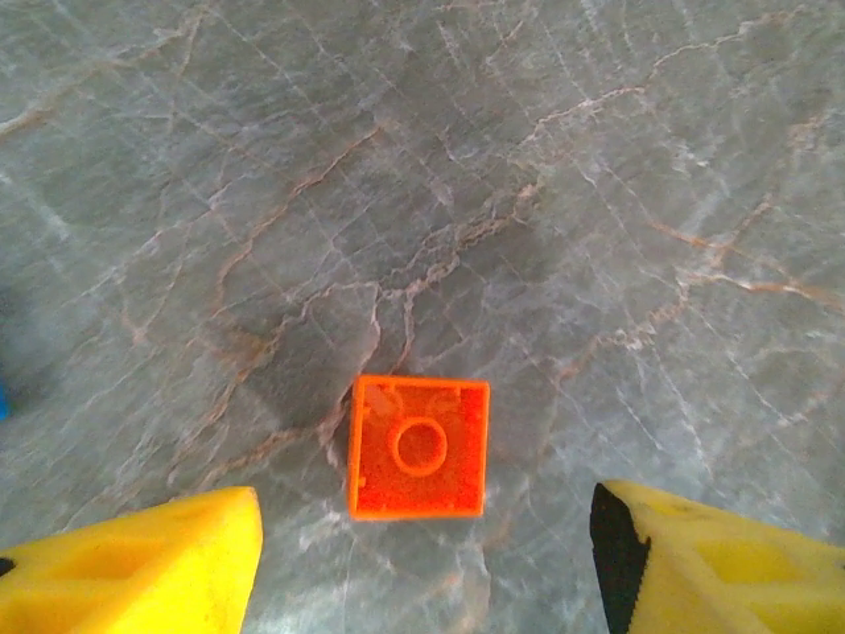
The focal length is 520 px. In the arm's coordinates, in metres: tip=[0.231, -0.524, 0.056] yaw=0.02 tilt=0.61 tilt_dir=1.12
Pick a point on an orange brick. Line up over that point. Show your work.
Orange brick: at (417, 441)
Where the gripper would land: (386, 477)
Error right in the image ≈ 0.008 m
Error up in the image ≈ 0.008 m
Image right, in the arm's axes = (cos(yaw), sin(yaw)) = (cos(0.02), sin(0.02)) = (1.000, 0.020)
Image up, in the arm's axes = (-sin(yaw), cos(yaw)) = (-0.020, 1.000)
Move = error right · image right + error up · image up = 0.008 · (1.000, 0.020) + 0.008 · (-0.020, 1.000) = (0.008, 0.008) m
New position = tip + move = (0.231, -0.524) + (0.008, 0.008) = (0.239, -0.516) m
Length of the move = √(0.008² + 0.008²) = 0.011 m
Lined up already (within 0.02 m)? 0.011 < 0.02, so yes
